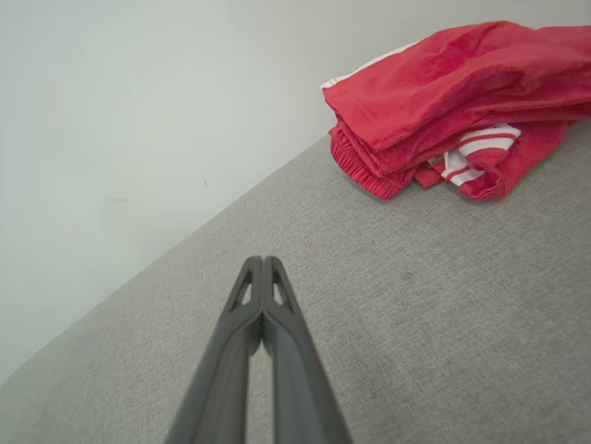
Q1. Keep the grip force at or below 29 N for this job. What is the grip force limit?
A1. The grip force limit is 29 N.

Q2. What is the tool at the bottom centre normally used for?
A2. Grasping and picking things up

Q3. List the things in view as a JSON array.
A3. ["red garment", "grey gripper", "grey surface", "pale wall"]

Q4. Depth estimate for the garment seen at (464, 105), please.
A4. 18.7cm

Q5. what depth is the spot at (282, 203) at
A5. 32.4cm

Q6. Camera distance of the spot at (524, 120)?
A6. 18.4cm

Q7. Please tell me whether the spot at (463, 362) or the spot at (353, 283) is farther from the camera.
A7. the spot at (353, 283)

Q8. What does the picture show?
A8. A folded red garment with white stripes lies on a grey fabric-like surface near a pale wall, with a grey gripper in the foreground.

